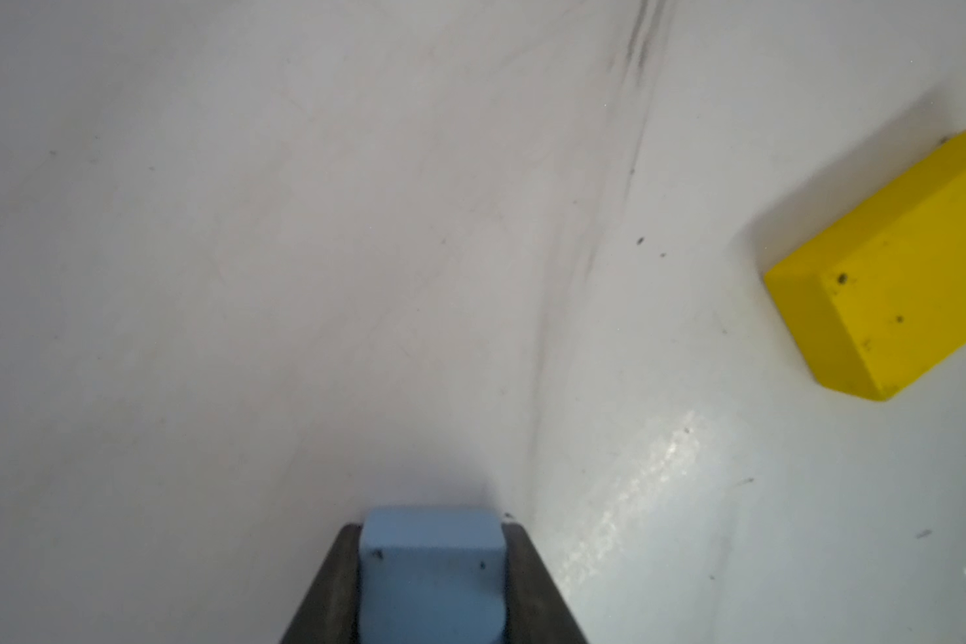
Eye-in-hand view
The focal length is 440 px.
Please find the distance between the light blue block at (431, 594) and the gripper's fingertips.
1.3 centimeters.

